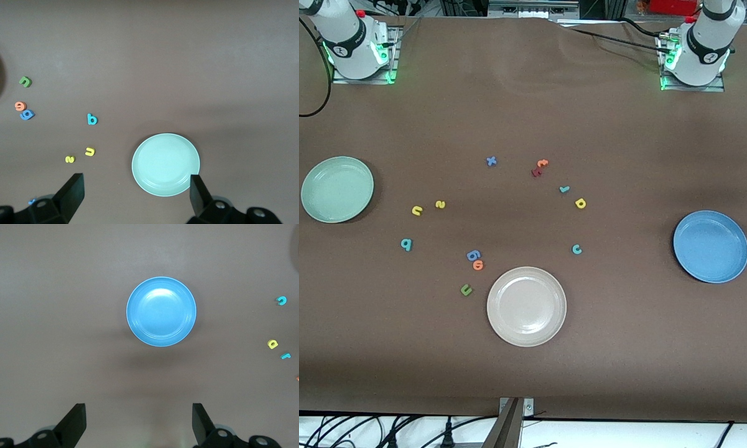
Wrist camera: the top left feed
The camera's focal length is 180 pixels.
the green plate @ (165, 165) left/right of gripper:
Right
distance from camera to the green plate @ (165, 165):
54.7 cm
